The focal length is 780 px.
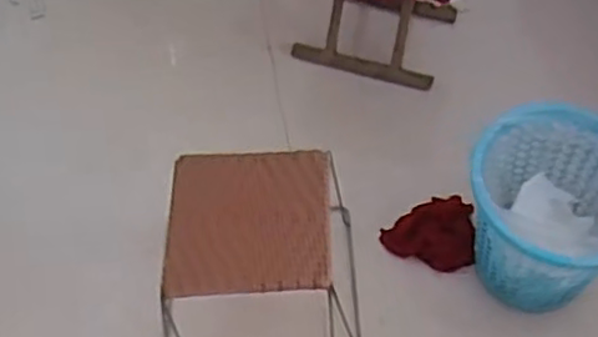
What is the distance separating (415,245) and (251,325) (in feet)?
0.990

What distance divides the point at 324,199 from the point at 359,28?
0.661 meters

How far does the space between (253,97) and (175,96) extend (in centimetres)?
15.3

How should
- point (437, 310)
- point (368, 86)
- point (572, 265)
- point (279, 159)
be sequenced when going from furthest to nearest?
point (368, 86) > point (437, 310) > point (279, 159) > point (572, 265)

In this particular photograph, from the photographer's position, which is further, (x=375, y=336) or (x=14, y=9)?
(x=14, y=9)

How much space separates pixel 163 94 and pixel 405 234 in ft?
1.836

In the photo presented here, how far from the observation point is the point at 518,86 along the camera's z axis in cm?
207.4

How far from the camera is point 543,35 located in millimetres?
1975

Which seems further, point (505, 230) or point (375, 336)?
point (375, 336)

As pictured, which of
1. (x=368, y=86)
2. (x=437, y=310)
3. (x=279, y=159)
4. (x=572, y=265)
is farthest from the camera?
(x=368, y=86)

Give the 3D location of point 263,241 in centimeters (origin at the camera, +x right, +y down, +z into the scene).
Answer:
(-4.7, 10.0, 107.8)

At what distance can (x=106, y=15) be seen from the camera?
5.588ft

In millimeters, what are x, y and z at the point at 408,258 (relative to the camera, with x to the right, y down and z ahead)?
(183, 151, 1297)

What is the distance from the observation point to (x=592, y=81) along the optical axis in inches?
71.60

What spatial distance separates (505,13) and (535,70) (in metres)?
0.189

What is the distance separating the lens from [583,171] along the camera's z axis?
1.224 meters

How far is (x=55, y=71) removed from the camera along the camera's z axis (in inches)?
62.48

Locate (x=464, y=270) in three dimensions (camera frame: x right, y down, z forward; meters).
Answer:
(0.281, 0.172, 1.312)

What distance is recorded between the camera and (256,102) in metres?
1.529

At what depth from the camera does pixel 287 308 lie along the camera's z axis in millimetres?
1204

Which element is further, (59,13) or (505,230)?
(59,13)

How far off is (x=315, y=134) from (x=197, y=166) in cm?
36.6

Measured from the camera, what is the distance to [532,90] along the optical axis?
6.699 feet
